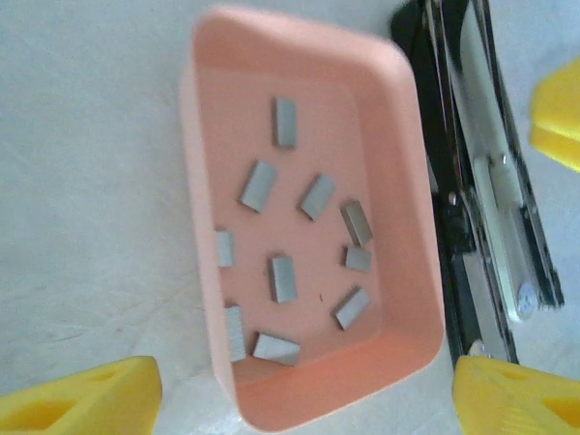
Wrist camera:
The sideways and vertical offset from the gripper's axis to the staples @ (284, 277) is 11 mm left and 40 mm down.
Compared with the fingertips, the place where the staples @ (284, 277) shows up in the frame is higher.
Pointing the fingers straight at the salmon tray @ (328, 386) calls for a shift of 12 mm right and 82 mm down.
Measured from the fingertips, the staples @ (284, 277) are 115 mm away.
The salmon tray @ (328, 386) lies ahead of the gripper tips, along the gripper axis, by 71 mm.
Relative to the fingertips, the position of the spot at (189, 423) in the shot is lower.
